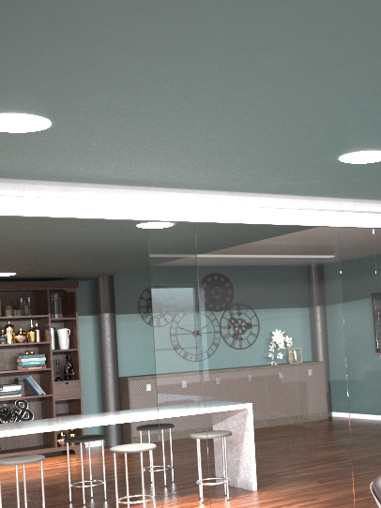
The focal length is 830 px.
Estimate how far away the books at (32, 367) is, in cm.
949.0
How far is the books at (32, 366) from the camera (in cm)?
949.3
